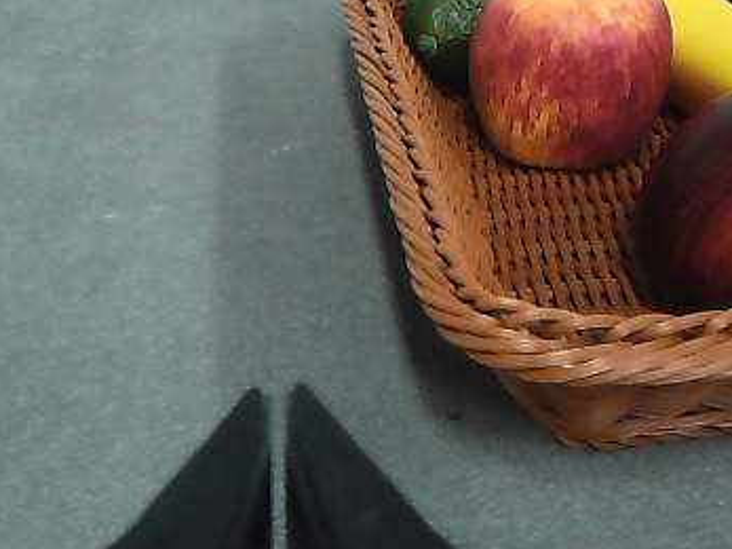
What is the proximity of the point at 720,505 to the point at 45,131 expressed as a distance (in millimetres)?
312

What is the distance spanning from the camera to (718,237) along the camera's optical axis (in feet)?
0.879

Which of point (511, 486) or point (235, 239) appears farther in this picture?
point (235, 239)

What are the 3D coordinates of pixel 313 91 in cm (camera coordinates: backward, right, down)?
(-44.4, -2.4, -8.6)

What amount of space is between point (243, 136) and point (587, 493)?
21.9cm

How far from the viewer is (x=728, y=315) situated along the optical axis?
0.234 m

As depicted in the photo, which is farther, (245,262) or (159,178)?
(159,178)

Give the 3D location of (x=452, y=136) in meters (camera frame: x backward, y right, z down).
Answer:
(-0.378, 0.034, -0.054)

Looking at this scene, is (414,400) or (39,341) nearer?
(414,400)

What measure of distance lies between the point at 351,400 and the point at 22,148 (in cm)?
21.4

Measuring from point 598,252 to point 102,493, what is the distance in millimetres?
173

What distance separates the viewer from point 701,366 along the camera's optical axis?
229 mm

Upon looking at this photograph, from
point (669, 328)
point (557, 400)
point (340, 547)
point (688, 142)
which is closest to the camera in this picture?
point (340, 547)

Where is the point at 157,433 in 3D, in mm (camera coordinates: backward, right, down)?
(-282, -61, 47)

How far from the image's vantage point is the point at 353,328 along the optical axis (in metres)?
0.314

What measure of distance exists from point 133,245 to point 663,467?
19.6 centimetres

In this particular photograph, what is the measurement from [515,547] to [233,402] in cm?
9.1

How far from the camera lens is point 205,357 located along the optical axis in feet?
1.004

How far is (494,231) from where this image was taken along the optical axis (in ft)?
1.099

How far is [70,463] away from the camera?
0.274m

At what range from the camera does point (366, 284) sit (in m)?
0.331

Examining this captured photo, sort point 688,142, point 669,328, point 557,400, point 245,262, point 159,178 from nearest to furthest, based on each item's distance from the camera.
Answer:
1. point 669,328
2. point 557,400
3. point 688,142
4. point 245,262
5. point 159,178

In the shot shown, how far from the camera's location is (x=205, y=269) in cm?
34.1
